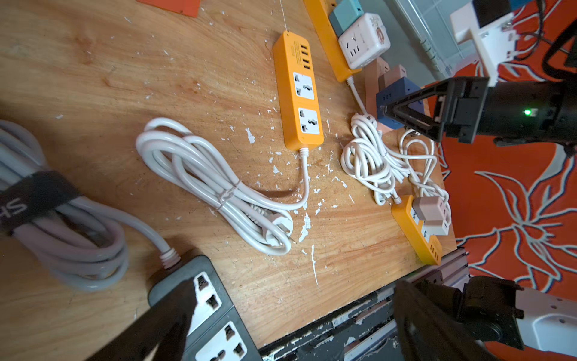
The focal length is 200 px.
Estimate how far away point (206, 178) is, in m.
0.184
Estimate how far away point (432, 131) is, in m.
0.272
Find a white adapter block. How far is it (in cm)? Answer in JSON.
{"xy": [363, 41], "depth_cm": 31.8}
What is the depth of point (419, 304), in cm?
7.3
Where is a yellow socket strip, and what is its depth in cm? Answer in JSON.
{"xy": [425, 243], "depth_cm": 40.1}
